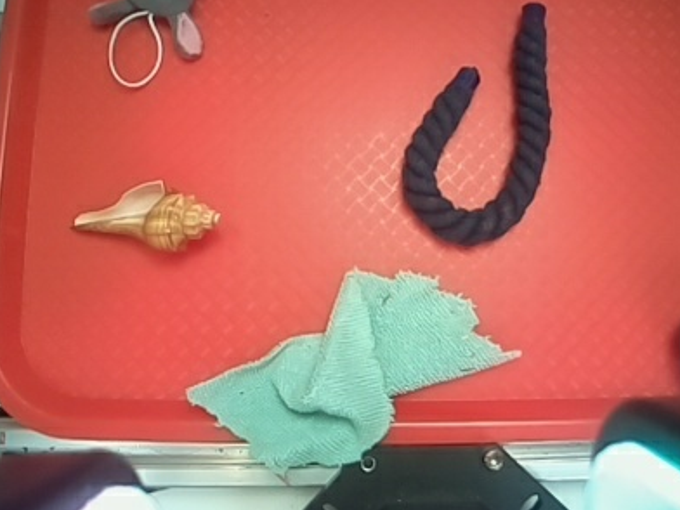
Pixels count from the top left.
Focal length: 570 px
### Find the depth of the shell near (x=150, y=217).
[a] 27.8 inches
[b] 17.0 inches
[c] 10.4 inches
c

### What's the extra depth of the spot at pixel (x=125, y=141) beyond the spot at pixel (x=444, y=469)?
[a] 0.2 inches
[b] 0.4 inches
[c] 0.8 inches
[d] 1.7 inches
d

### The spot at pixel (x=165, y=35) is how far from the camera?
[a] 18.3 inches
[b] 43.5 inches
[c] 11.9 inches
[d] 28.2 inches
c

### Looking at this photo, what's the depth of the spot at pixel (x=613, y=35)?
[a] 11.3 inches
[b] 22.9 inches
a

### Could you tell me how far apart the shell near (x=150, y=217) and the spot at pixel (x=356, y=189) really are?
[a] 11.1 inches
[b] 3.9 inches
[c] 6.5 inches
b

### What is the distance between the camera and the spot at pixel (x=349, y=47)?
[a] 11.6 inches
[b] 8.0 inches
a

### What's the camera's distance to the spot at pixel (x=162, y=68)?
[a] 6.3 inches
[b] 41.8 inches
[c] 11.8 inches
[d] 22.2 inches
c

